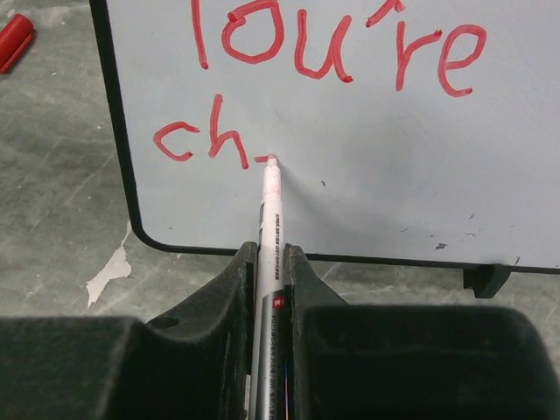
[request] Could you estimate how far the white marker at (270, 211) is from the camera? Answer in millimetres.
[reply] 152 millimeters from the camera.
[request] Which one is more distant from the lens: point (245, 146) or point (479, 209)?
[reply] Point (479, 209) is further away.
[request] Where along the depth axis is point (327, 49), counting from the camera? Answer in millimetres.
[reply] Around 148 millimeters.
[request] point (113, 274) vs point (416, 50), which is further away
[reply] Point (113, 274) is further away.
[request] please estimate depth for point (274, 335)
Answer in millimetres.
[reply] Depth: 113 millimeters.
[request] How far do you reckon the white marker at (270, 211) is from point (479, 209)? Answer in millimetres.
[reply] Around 131 millimeters.
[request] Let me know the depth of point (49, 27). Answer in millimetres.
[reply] About 256 millimeters.
